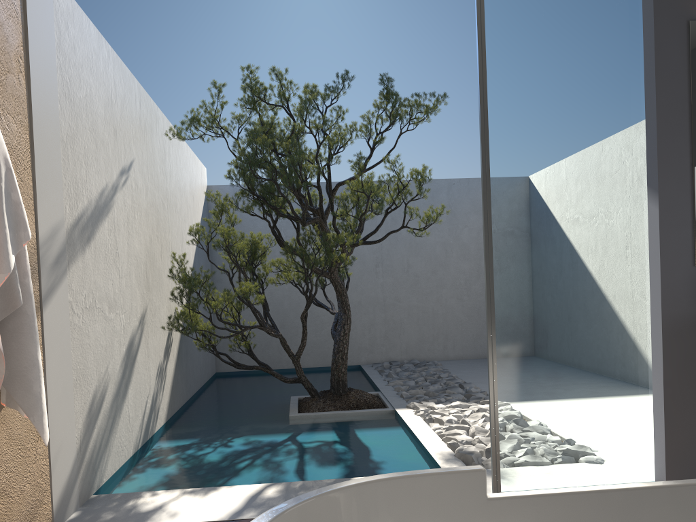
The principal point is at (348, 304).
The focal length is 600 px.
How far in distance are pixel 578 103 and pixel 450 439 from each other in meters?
2.45

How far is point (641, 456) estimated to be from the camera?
3.28m

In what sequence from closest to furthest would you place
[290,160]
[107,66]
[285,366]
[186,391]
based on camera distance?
[107,66] < [290,160] < [186,391] < [285,366]

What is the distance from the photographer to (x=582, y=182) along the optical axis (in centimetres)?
322

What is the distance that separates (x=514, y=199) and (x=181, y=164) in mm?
4732

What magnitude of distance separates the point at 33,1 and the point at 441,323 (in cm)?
703

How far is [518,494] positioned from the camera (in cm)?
151

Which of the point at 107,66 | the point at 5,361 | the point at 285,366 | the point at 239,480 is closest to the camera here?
the point at 5,361

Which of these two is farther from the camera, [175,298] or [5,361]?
[175,298]

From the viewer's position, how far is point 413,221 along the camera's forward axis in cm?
906

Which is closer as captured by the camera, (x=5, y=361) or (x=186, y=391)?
(x=5, y=361)

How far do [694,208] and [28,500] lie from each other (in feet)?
11.8

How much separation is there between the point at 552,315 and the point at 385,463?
5.36 feet

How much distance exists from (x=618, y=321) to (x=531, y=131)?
3.68 ft

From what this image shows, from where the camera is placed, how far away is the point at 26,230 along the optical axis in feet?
8.42

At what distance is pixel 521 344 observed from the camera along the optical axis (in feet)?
10.5

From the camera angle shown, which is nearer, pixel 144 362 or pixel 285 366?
pixel 144 362

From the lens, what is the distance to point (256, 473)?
4056 millimetres

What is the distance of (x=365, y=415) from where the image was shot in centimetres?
572

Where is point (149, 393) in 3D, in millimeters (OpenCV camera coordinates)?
(-1661, 743, 5041)

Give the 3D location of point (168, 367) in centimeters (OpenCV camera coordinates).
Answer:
(-173, 60, 579)

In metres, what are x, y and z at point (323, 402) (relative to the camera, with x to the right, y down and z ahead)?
(-0.24, 0.97, 5.94)

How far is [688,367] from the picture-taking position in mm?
3169
